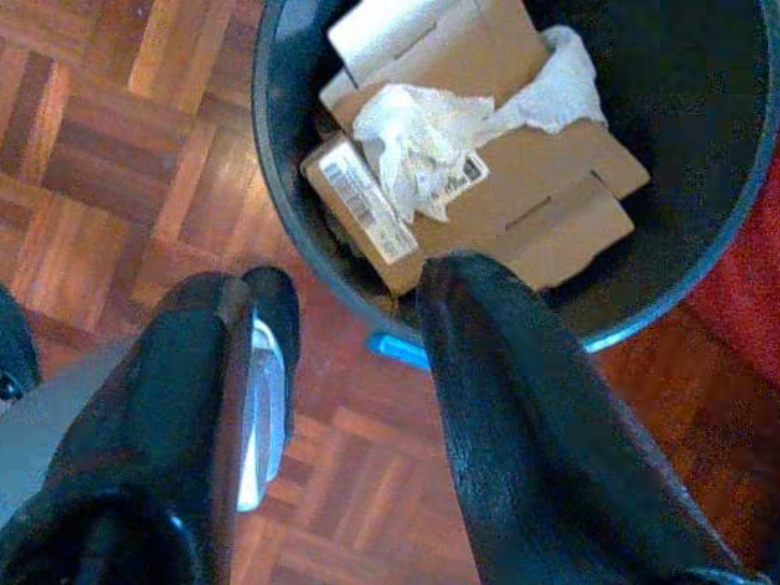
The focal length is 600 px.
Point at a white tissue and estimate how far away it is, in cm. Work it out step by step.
Pixel: (420, 133)
Edge pixels: (378, 174), (589, 59)
Apparent size = √((589 − 378)² + (174 − 59)²) = 240 px
Real size ≈ 18.6 cm
Distance = focal length × real size / apparent size = 600 × 18.6 / 240 = 46.5 cm
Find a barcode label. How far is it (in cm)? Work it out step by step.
Pixel: (348, 175)
Edge pixels: (332, 151), (403, 256)
Apparent size = √((403 − 332)² + (256 − 151)²) = 127 px
Real size ≈ 10.2 cm
Distance = focal length × real size / apparent size = 600 × 10.2 / 127 = 48.2 cm
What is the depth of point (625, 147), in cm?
47.1
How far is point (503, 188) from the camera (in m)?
0.491
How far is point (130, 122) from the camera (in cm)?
62.7
